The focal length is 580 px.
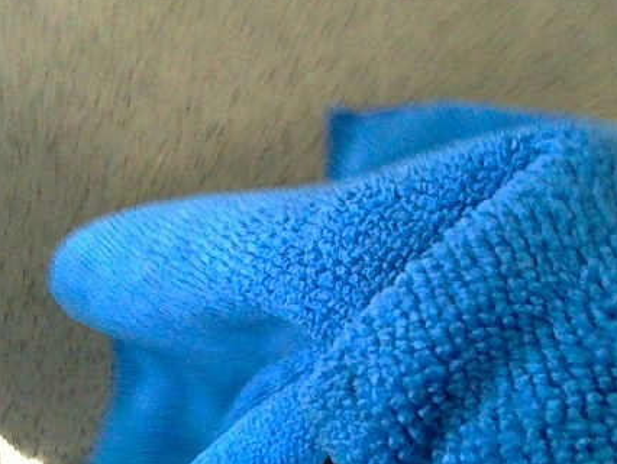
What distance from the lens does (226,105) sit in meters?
0.325

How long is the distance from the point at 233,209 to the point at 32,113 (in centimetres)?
27.5

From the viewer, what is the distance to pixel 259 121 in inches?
12.58

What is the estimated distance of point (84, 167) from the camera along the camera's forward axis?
12.49 inches

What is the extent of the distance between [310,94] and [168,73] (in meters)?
0.082

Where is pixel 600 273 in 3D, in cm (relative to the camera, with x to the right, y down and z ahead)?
(3.0, 0.4, 5.8)

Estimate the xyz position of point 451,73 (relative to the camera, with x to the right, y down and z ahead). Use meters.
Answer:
(0.078, -0.086, 0.314)

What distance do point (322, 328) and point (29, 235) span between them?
0.898 feet

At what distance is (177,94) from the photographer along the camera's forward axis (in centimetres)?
33.0

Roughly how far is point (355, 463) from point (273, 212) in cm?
4.1

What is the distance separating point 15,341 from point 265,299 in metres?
0.260

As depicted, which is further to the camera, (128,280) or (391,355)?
(128,280)

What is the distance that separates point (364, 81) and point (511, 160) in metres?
0.262

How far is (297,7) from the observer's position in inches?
13.32

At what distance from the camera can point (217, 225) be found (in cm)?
9.4

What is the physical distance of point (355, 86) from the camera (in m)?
0.318

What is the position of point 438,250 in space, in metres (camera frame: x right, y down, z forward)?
(0.014, 0.002, 0.061)

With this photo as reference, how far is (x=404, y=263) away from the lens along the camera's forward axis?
68 millimetres

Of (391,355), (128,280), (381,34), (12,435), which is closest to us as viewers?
(391,355)

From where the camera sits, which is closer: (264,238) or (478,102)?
(264,238)

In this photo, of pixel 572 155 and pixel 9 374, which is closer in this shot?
pixel 572 155

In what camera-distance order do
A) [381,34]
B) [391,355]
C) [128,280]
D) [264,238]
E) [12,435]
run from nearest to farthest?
1. [391,355]
2. [264,238]
3. [128,280]
4. [12,435]
5. [381,34]

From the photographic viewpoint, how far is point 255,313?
90 mm
